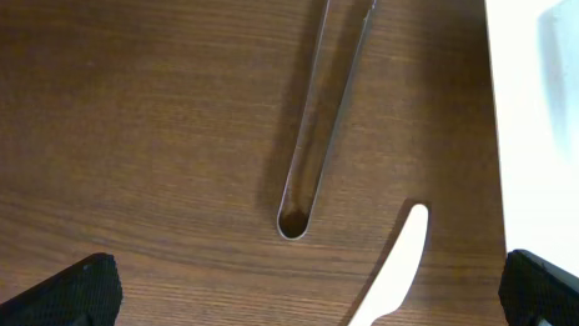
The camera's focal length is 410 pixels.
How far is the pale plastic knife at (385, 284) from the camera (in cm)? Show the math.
True size ≈ 2.2 cm
Edges: (375, 279), (405, 295)
Apparent size = √((405 - 375)² + (295 - 279)²) = 34 px
Depth = focal length × true size / apparent size = 410 × 2.2 / 34 = 26.5 cm
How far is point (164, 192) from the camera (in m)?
0.285
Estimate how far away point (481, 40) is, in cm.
32.4
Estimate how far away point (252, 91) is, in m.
0.306
